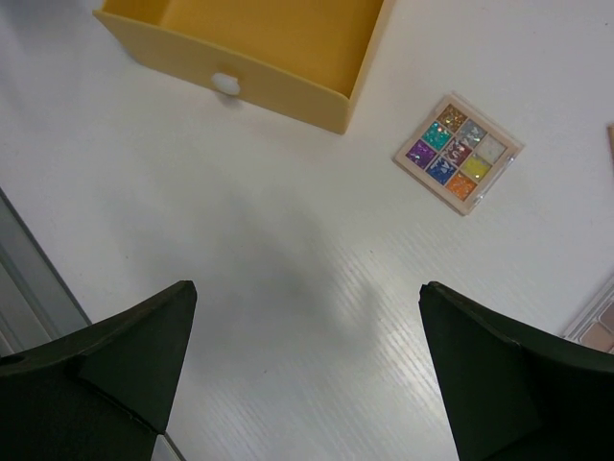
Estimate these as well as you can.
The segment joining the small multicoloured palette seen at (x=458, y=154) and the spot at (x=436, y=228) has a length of 6cm.
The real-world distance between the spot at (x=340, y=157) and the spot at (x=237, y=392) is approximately 19cm.
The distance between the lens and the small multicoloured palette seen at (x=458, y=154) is 29cm.
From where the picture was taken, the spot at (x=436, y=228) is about 28cm away.
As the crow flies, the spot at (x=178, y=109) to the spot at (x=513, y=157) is 27cm.
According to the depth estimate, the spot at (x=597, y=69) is 30cm from the camera.
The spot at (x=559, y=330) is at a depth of 27cm.
